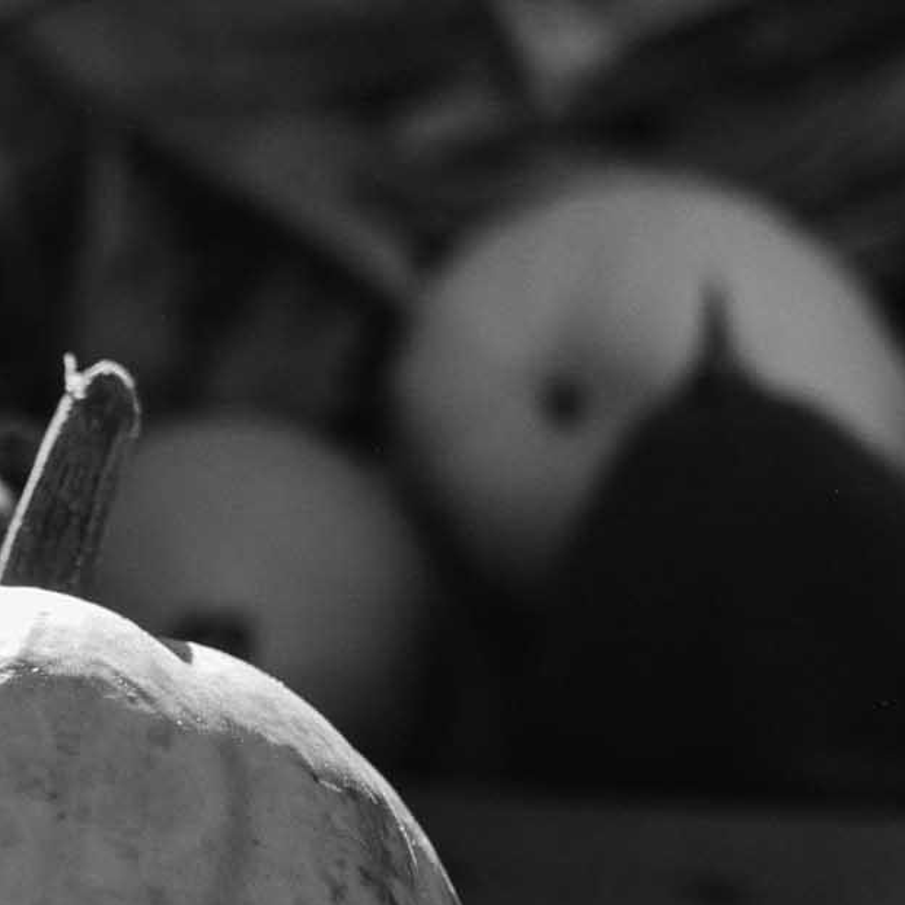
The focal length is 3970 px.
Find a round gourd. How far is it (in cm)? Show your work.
Position in the image: (620, 350)
Edges: (394, 413), (862, 287)
Size in the image = √((862 − 394)² + (413 − 287)²) = 485 px
True size ≈ 8.6 cm
Depth = focal length × true size / size in the image = 3970 × 8.6 / 485 = 70.4 cm
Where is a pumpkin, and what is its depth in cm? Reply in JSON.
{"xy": [777, 623], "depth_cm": 57.7}
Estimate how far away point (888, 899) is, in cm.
55.8
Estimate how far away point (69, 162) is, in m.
0.79
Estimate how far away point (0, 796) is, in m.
0.36
